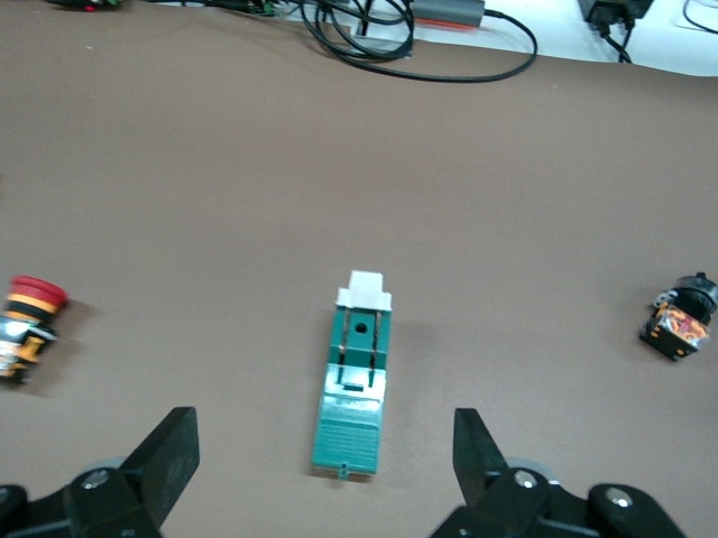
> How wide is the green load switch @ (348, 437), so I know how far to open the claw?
4.2 centimeters or so.
